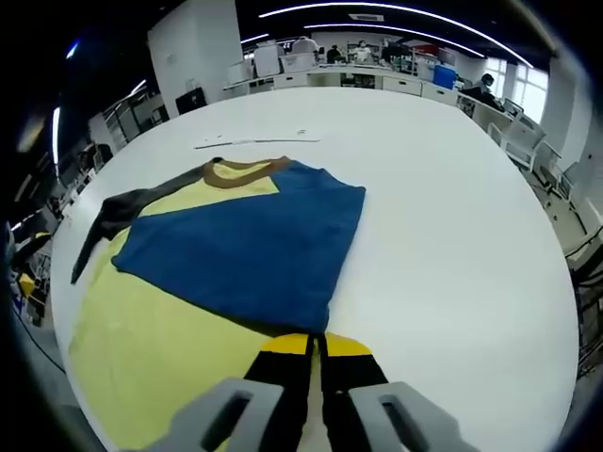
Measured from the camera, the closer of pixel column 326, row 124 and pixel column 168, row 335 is pixel column 168, row 335.
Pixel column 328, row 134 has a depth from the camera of 0.311 meters.
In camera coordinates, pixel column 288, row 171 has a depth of 0.230 meters.
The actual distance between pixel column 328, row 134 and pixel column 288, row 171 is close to 0.142 meters.
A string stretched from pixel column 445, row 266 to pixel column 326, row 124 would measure 0.333 meters.
